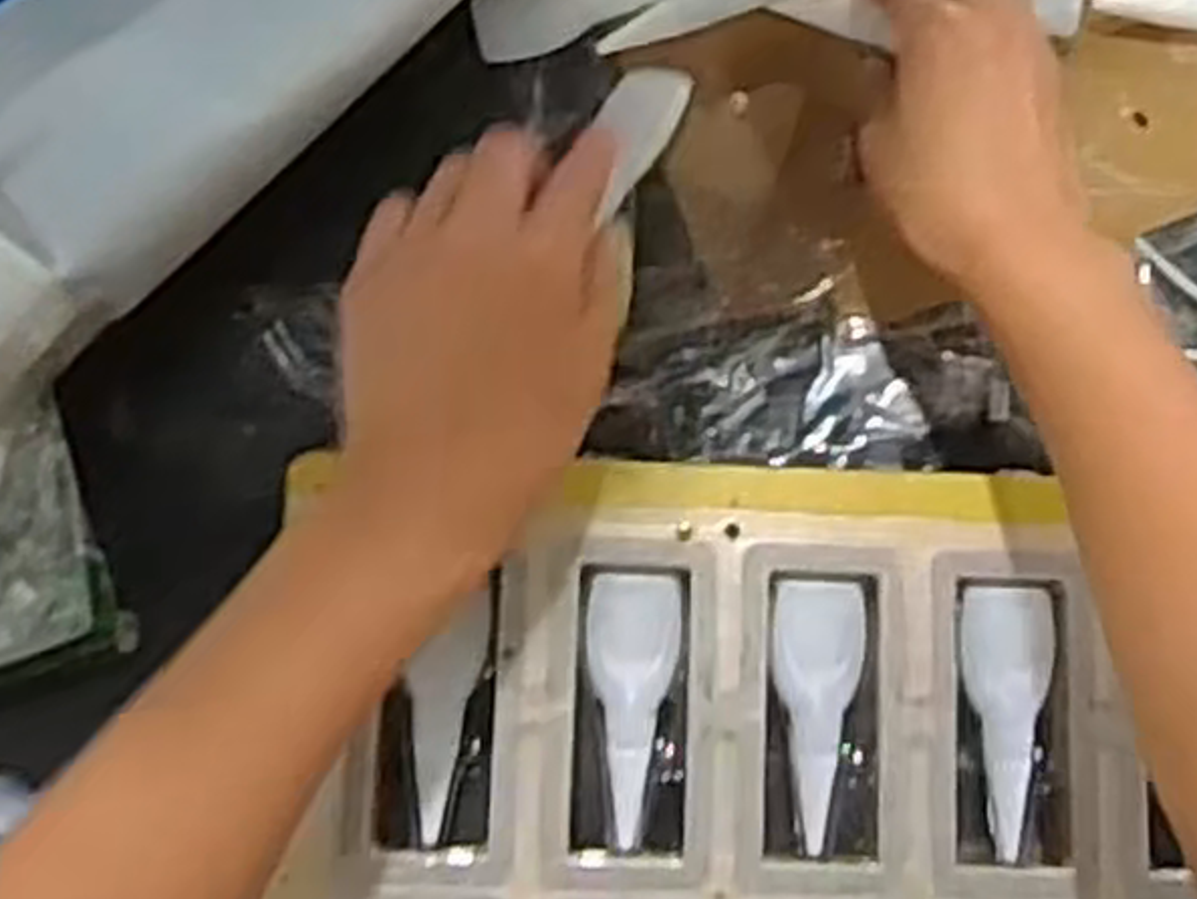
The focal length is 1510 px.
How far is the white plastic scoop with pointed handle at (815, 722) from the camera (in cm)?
49.5
